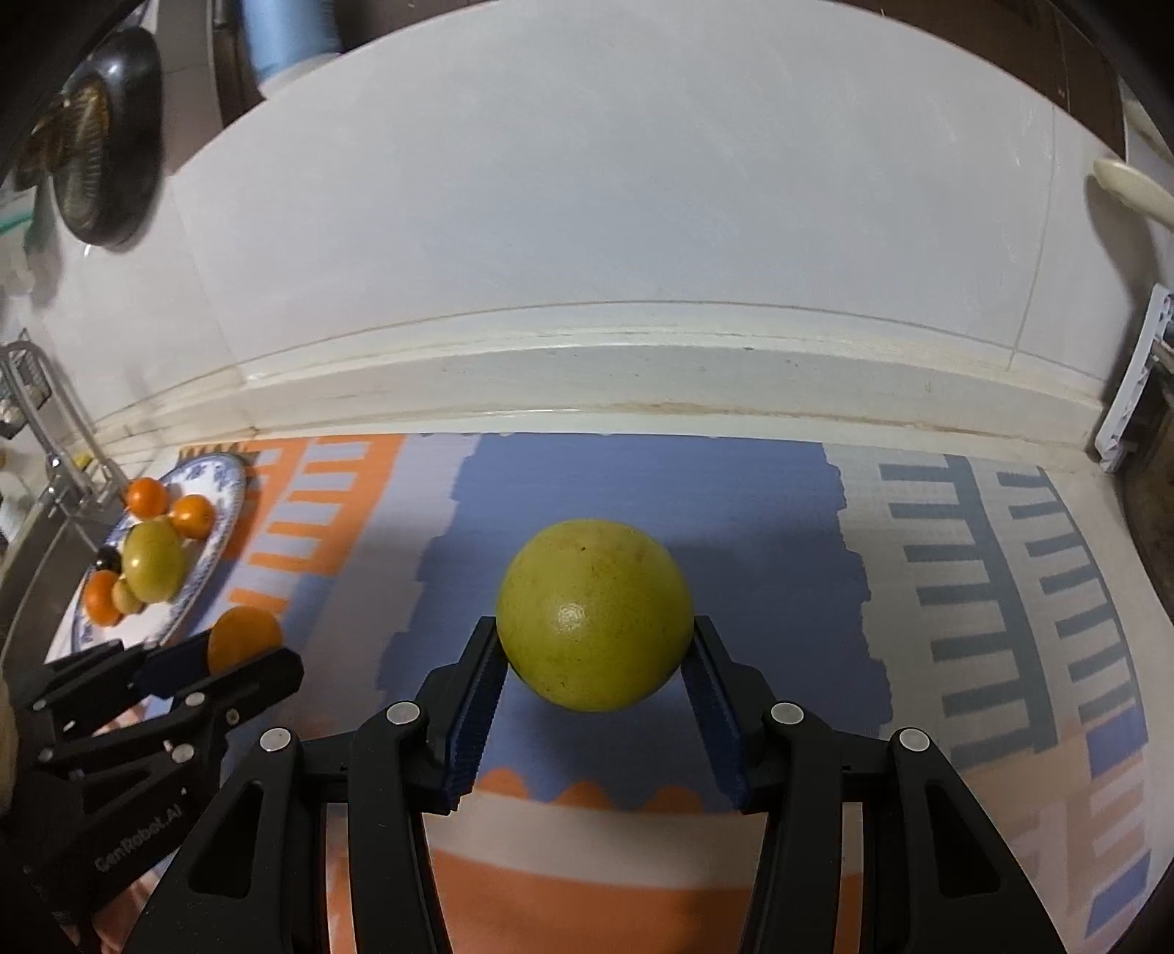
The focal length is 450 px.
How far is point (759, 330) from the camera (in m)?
0.220
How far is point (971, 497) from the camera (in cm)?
18.3
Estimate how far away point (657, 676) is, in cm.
9.1
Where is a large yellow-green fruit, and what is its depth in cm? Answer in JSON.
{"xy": [593, 601], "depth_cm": 8.9}
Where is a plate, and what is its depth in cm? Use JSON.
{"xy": [213, 475], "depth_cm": 25.6}
